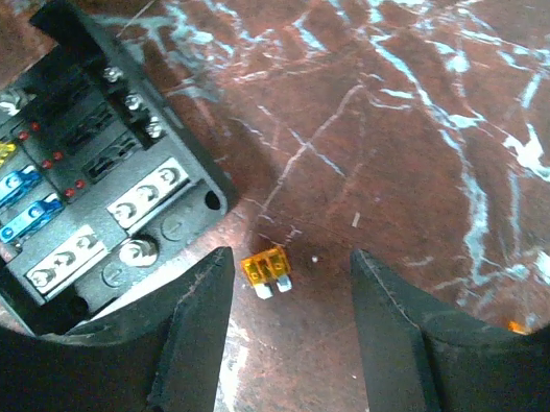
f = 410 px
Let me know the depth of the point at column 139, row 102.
0.147m
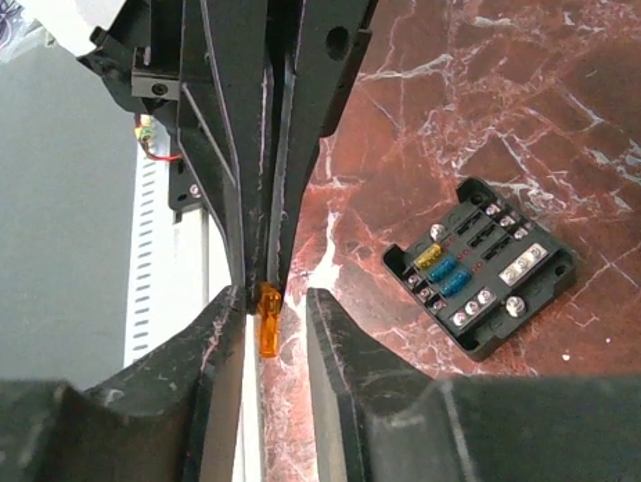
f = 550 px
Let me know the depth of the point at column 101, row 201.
0.554m
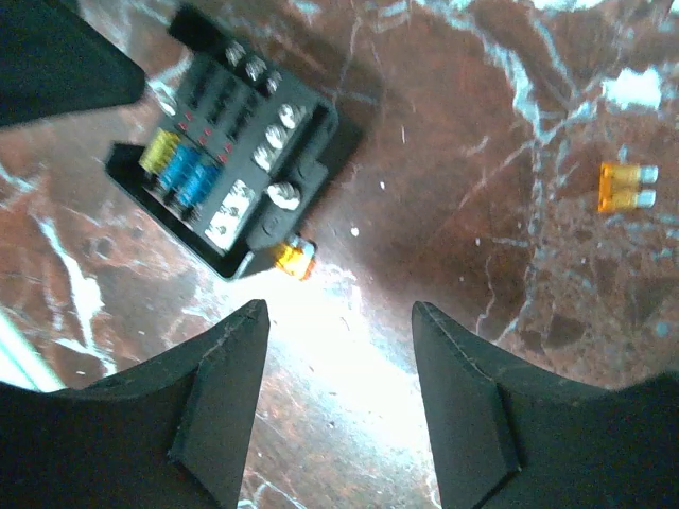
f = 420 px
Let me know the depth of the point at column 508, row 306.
0.179m
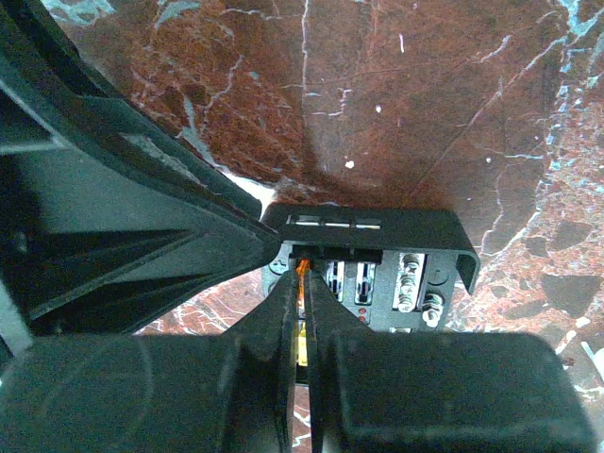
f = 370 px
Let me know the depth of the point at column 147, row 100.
0.152m
